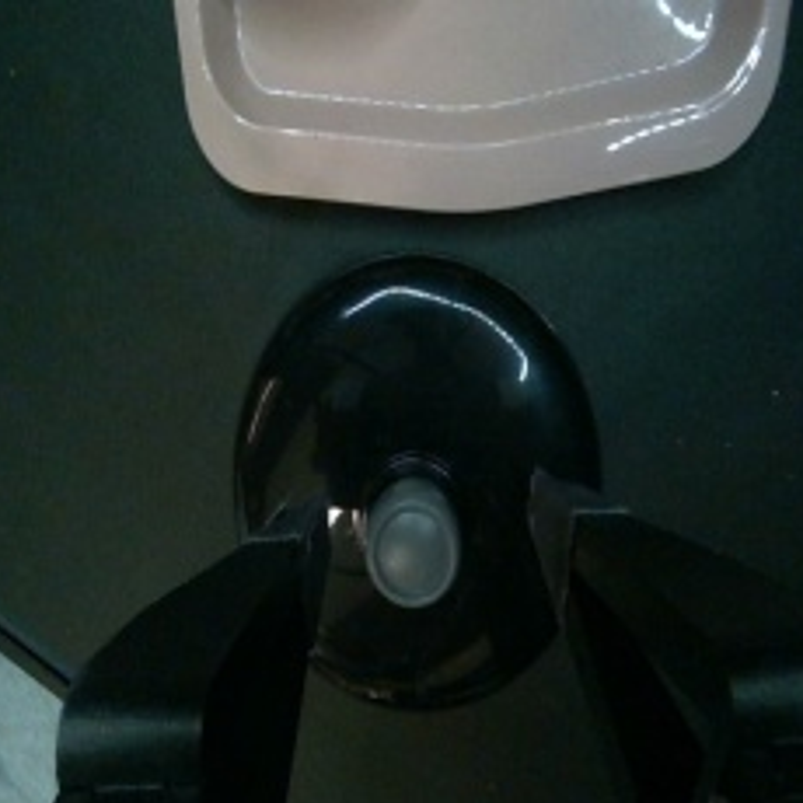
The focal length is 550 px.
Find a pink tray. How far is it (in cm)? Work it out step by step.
Position in the image: (480, 106)
Edges: (186, 106), (766, 106)
Size in pixels = 766 - 186 = 580 px
Real size ≈ 15.7 cm
Depth = focal length · real size / size in pixels = 550 · 15.7 / 580 = 14.9 cm
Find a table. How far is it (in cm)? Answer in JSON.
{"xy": [96, 350], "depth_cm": 18.1}
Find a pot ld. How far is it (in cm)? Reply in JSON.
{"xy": [410, 473], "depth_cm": 16.2}
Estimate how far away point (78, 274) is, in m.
0.176
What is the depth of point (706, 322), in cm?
16.7
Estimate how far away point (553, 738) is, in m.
0.201
